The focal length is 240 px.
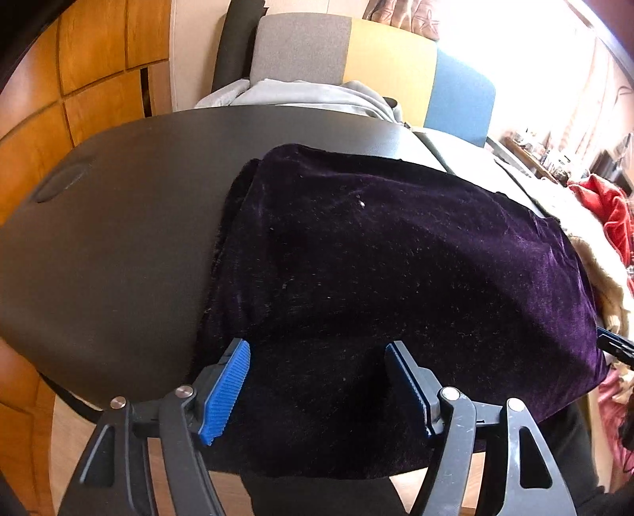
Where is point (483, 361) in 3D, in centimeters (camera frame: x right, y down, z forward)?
(10.1, 5.2, 11.4)

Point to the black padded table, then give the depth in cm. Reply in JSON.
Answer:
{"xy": [119, 238], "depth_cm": 15.6}

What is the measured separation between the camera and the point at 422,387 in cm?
7.4

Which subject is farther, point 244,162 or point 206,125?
point 206,125

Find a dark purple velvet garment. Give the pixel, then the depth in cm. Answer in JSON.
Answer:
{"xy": [396, 258], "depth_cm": 14.1}

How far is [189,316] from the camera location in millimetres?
127

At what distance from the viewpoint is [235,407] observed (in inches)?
3.76

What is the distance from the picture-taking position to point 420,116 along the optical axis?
0.810 meters

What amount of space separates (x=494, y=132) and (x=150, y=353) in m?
1.790

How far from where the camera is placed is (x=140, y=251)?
151 millimetres

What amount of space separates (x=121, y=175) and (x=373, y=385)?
34.9cm

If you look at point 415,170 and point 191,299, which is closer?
point 191,299

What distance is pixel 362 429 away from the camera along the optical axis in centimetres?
9.5

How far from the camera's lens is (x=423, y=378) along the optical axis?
79 millimetres

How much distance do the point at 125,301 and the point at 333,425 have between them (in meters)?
0.146

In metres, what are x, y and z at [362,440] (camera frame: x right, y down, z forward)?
(0.021, 0.076, 0.092)

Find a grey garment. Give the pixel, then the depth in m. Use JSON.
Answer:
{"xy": [309, 93], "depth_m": 0.609}

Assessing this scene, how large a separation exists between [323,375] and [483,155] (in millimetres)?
663

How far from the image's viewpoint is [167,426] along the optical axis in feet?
0.162

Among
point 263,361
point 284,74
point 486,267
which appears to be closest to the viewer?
point 263,361
